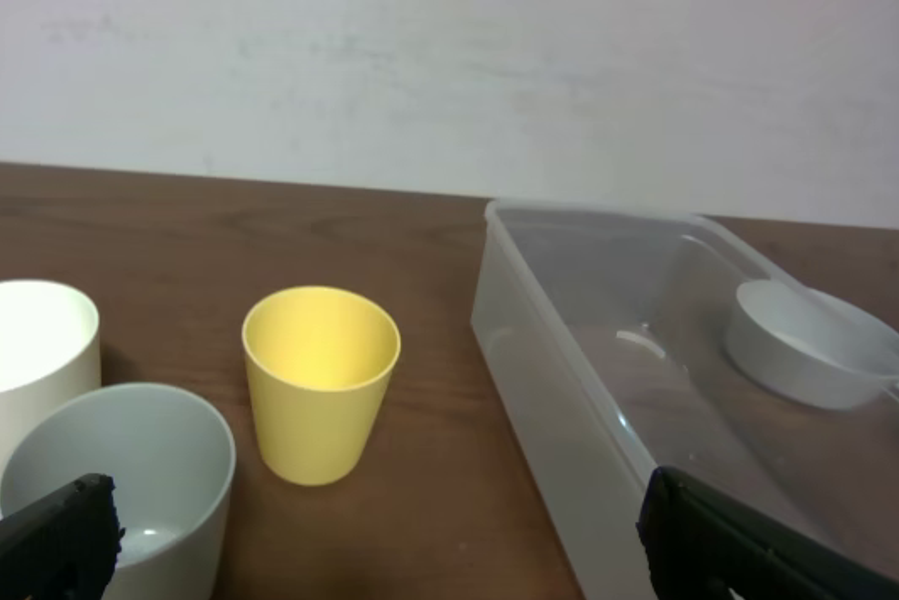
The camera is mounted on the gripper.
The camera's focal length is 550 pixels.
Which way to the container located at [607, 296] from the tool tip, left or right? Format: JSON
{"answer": "right"}
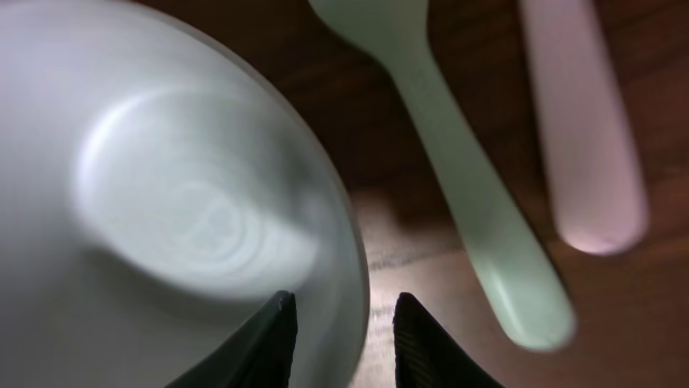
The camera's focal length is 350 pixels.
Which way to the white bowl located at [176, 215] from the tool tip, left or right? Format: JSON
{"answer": "left"}
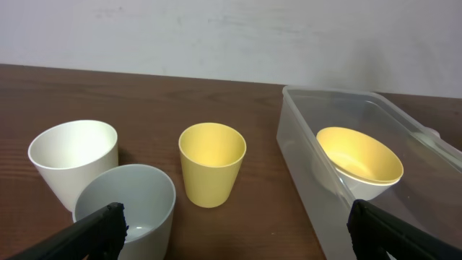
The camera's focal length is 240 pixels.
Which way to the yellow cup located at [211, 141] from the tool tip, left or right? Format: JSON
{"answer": "left"}
